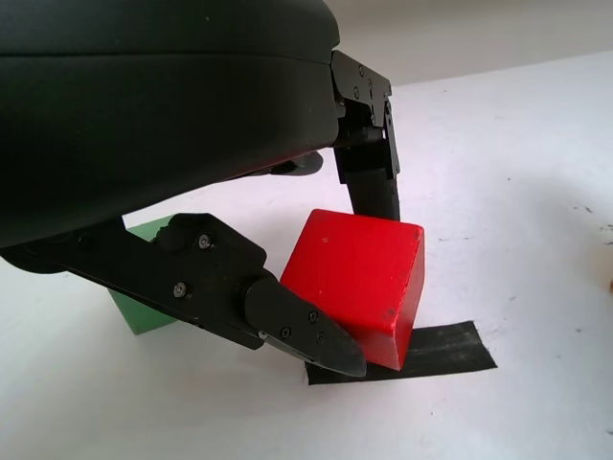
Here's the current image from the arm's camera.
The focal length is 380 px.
Depth estimate for point 199,391, please. Give it in centimetres. 17.0
Need depth of point 529,307 from the camera. Give it in centimetres. 18.1
Which object has the greater depth, point 325,445 or point 505,156? point 505,156
Where along the depth axis is point 430,206, counting from the camera (centimetres)? 25.3
What's the distance to point 122,316 from the camera position (centimetres)? 21.2
Looking at this photo, what's the depth of point 493,197 (centimetres)? 25.1
